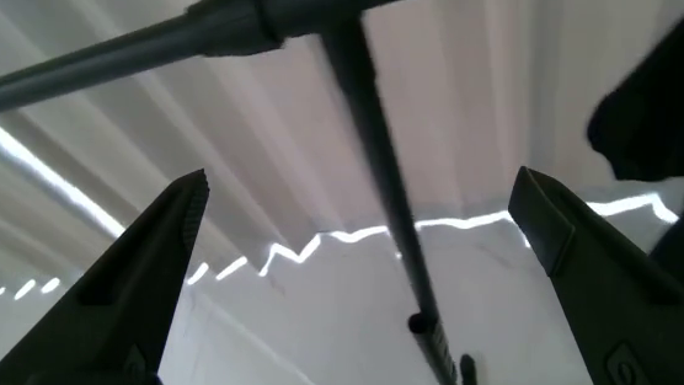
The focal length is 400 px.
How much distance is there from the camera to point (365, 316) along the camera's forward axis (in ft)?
4.17

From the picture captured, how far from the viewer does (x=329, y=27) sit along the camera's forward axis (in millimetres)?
185

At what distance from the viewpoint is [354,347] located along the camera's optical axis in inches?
48.00

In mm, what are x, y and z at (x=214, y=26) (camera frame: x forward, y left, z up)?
(181, 59, 77)

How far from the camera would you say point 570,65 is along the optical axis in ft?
2.91

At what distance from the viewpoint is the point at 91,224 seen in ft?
4.36

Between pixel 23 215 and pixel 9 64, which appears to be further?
pixel 23 215

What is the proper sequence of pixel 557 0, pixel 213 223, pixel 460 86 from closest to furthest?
pixel 557 0
pixel 460 86
pixel 213 223

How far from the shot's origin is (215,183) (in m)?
1.23

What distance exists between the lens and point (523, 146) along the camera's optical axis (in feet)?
3.51

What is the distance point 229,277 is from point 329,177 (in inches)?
23.52

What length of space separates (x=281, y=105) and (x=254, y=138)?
16.1 cm

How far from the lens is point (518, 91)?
93.8 centimetres

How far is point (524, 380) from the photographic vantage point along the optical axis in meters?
1.04

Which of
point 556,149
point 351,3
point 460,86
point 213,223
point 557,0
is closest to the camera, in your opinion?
point 351,3

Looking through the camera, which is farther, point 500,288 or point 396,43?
point 500,288

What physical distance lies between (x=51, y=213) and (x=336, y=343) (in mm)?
1069

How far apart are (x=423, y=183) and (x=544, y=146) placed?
0.35 meters

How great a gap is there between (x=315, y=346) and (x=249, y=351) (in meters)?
0.24

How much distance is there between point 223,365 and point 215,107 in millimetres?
847

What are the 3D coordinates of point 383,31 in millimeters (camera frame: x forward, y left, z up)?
(851, -88, 344)

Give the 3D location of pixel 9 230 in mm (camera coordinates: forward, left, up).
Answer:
(1439, 1253, -144)

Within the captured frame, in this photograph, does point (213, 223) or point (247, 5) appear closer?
point (247, 5)
